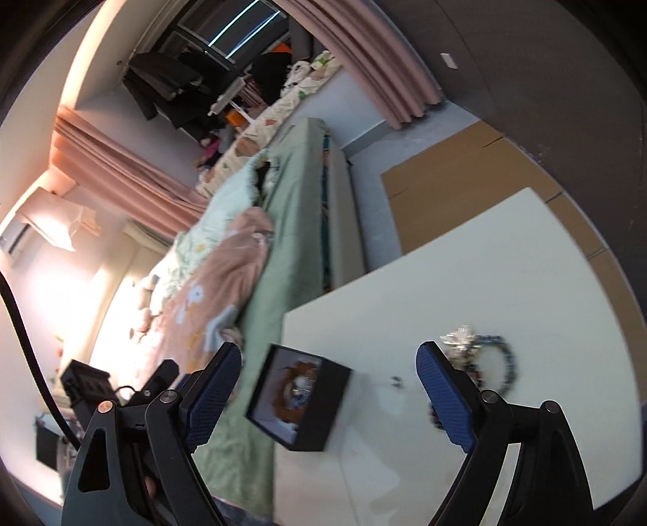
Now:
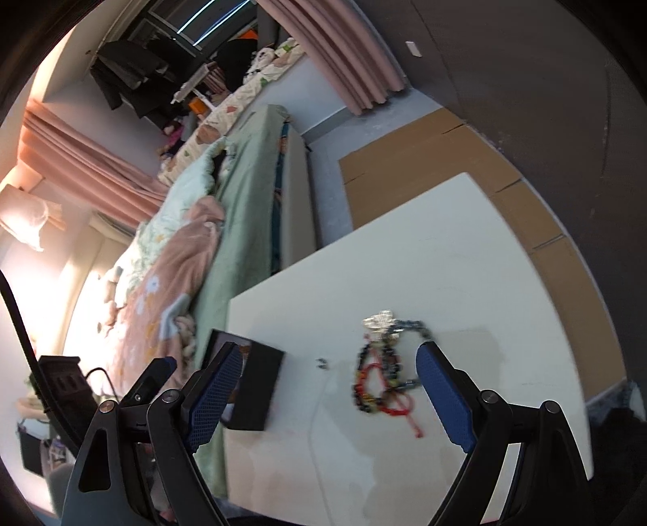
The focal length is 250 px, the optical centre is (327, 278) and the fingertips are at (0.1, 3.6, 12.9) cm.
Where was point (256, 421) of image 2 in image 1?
[317, 441]
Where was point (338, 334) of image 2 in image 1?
[413, 350]
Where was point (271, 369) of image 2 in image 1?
[338, 387]
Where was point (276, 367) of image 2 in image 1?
[342, 385]
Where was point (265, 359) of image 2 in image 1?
[332, 376]
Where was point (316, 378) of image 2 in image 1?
[389, 397]
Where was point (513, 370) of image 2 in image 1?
[581, 382]
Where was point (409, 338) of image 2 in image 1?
[489, 353]
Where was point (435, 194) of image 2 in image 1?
[500, 210]
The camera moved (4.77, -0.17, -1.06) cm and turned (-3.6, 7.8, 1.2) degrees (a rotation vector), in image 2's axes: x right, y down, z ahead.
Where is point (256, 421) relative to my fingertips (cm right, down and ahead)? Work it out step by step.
In image 1: (317, 441)
Lens distortion: too large to triangulate
Depth by eye ≈ 26.8 cm
Right of the camera ≈ -8.9 cm
Down from the camera ≈ 17.9 cm
Offset = (right, down, depth) - fingertips = (-8.9, 17.9, 26.8) - (0.1, 3.6, 12.9) = (-9.0, 14.3, 13.9) cm
Would closing now pinch that exact spot? no
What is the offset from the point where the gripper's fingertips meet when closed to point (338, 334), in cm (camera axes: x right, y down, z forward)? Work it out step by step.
In image 1: (413, 350)
Lens distortion: too large to triangulate
Depth by eye ≈ 28.2 cm
Right of the camera = (x - centre x) · depth / focal length = (338 - 327) · 28.2 / 250 = 1.2 cm
Down from the camera = (y - centre y) · depth / focal length = (334 - 278) · 28.2 / 250 = 6.3 cm
Offset = (right, down, depth) - fingertips = (1.2, 6.3, 28.2) - (0.1, 3.6, 12.9) = (1.1, 2.7, 15.3) cm
Would closing now pinch that exact spot? no
